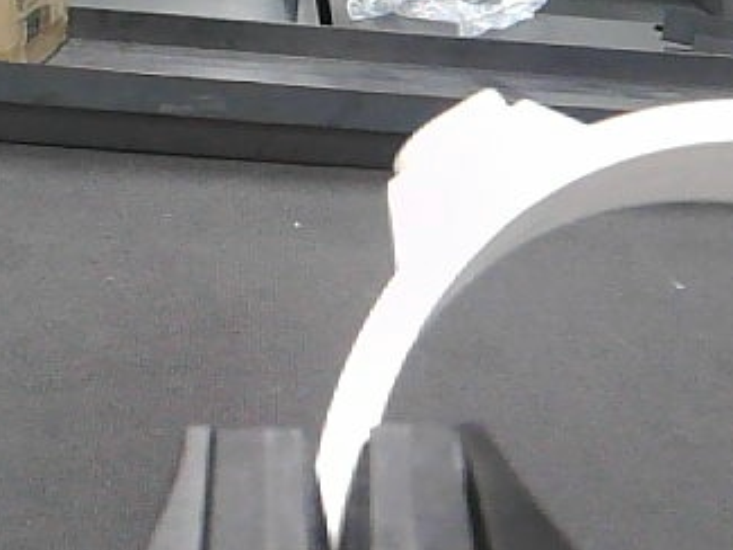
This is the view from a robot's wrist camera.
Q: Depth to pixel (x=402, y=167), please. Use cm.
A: 17.6cm
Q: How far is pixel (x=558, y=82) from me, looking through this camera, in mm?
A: 1151mm
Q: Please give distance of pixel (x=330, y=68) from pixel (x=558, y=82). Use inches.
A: 9.3in
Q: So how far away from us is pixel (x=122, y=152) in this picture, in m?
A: 0.974m
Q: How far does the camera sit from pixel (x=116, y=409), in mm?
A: 677mm
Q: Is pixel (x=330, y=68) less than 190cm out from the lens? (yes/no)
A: Yes
